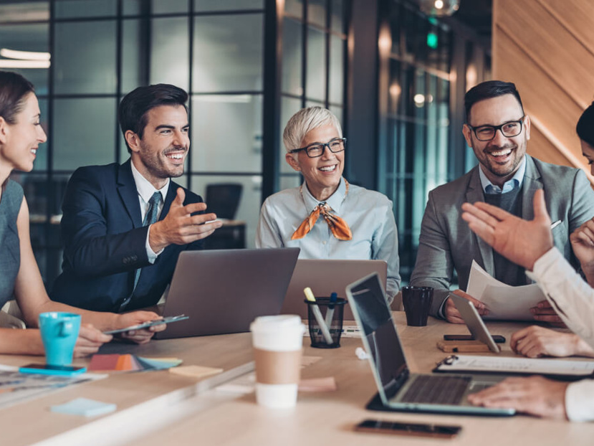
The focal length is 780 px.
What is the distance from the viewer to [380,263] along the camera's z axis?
6.84 ft

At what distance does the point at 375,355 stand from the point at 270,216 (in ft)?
5.27

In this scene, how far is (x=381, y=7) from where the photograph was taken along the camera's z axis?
795cm

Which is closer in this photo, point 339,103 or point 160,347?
point 160,347

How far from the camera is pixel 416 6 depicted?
9.05 m

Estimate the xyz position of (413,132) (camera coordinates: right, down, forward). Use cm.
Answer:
(137, -107, 930)

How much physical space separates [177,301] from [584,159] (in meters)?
2.46

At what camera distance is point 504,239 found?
5.09 feet

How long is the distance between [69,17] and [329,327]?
5.12 meters

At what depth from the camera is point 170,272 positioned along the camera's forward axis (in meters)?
2.52

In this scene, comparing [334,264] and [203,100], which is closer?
[334,264]

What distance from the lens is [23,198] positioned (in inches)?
82.0

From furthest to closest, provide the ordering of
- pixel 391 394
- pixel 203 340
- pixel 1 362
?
pixel 203 340
pixel 1 362
pixel 391 394

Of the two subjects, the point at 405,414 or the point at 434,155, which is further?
the point at 434,155

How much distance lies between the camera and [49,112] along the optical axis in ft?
20.4

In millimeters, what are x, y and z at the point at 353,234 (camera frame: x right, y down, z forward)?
(202, 40, 2818)

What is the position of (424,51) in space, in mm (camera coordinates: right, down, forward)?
(1542, -2079, 9587)

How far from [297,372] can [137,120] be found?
62.4 inches

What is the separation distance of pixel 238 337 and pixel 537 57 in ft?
7.89

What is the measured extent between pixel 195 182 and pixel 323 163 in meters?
3.51

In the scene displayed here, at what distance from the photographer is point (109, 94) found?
20.1 feet

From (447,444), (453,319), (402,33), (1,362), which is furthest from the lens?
(402,33)

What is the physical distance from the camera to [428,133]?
9920mm
